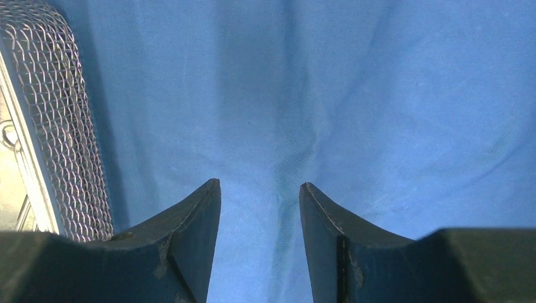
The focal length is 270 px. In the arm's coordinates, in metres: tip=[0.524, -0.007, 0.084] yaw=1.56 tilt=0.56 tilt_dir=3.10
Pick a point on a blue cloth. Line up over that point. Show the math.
Blue cloth: at (363, 97)
Where the gripper would land: (258, 153)
Offset right in the picture ≈ 0.076 m
Offset up in the picture ≈ 0.042 m
Picture right, in the arm's axes = (cos(yaw), sin(yaw)) = (cos(1.56), sin(1.56)) = (0.011, 1.000)
Picture up, in the arm's axes = (-sin(yaw), cos(yaw)) = (-1.000, 0.011)
Move = offset right · picture right + offset up · picture up = 0.076 · (0.011, 1.000) + 0.042 · (-1.000, 0.011) = (-0.041, 0.076) m
New position = tip + move = (0.524, -0.007) + (-0.041, 0.076) = (0.483, 0.069) m
Length of the move = √((-0.041)² + 0.076²) = 0.086 m
Lined up before the move (within 0.02 m)? 0.086 ≥ 0.02, so no
